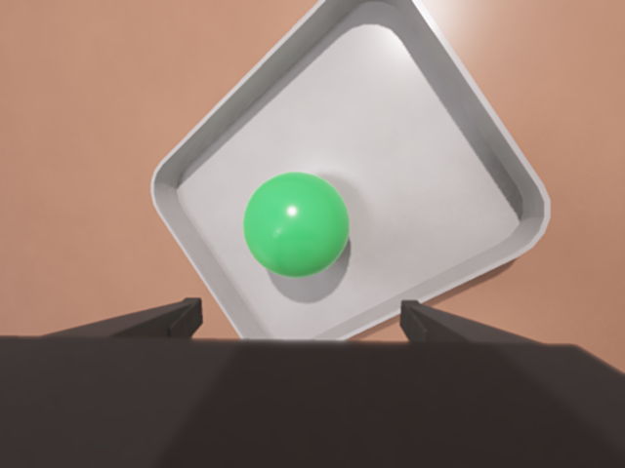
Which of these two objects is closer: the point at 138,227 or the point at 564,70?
the point at 564,70

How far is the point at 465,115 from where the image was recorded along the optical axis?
0.536ft

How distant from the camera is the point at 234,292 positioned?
229 millimetres

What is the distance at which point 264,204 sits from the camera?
0.469 ft

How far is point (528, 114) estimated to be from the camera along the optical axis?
15.7 centimetres

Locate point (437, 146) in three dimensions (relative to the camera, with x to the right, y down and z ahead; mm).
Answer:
(79, -56, 170)

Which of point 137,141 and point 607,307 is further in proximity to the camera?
point 137,141

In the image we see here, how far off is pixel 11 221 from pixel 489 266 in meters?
0.469

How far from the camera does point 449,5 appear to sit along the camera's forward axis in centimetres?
15.8

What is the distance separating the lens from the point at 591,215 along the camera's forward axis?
157mm

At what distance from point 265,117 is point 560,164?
19.0 cm

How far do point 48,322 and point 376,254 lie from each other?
39.1 cm

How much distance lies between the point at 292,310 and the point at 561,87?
0.739ft

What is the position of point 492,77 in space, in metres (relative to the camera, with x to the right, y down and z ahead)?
(0.107, -0.093, 0.159)

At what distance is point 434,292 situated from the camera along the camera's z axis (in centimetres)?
16.4

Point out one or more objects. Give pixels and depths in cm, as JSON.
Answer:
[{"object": "ball", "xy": [296, 224], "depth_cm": 13.7}, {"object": "tray", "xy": [381, 151], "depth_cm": 18.0}]

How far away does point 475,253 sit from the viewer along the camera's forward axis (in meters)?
0.175
